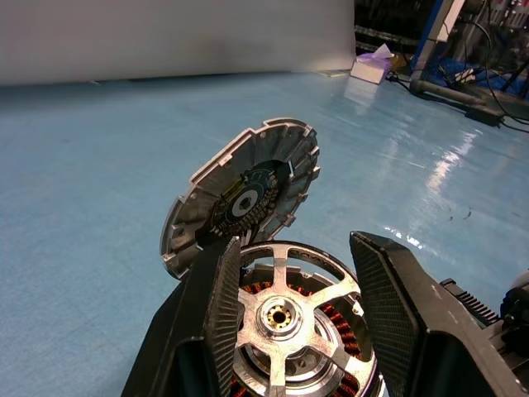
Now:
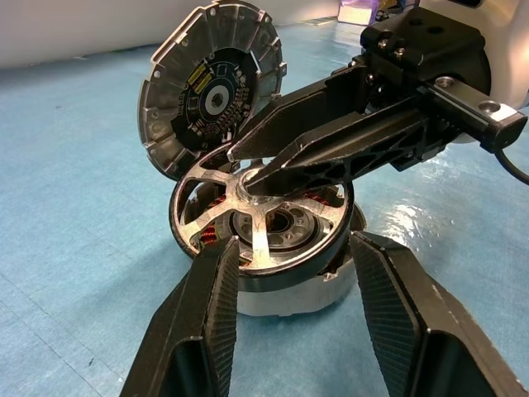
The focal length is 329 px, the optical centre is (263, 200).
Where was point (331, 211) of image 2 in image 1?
[357, 365]
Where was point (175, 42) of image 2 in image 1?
[218, 163]
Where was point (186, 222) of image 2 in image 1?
hidden
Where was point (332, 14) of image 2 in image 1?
[345, 67]
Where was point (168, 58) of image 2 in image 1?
[207, 177]
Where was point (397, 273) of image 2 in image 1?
on the gripper
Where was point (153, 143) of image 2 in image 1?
[173, 255]
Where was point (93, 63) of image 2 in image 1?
[107, 92]
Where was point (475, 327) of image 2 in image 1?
on the gripper
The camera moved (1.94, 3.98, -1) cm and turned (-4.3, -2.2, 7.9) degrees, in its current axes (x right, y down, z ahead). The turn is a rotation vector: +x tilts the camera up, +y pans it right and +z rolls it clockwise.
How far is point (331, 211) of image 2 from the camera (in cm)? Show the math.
Same point in image 1: (357, 365)
Lens distortion: small
With the camera's turn undone = (357, 365) rotated by (4.3, 2.2, -7.9) degrees = (387, 322)
Disparity in y = 322 - 211 = 111 px
Pixels from centre = 322 - 200 = 122 px
Depth = (focal length · move down - pixels from centre · move ahead) / disparity = (329 · 3.98 - 122 · (-1)) / 111 = (1309.42 - (-122)) / 111 = 1431.42 / 111 = 12.9 cm
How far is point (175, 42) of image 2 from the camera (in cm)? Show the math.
Same point in image 1: (218, 163)
Lens distortion: small
With the camera's turn undone = (218, 163) rotated by (4.3, 2.2, -7.9) degrees = (224, 144)
Disparity in y = 144 - 42 = 102 px
Pixels from centre = 144 - 200 = -56 px
Depth = (focal length · move down - pixels from centre · move ahead) / disparity = (329 · 3.98 - (-56) · (-1)) / 102 = (1309.42 - 56) / 102 = 1253.42 / 102 = 12.3 cm
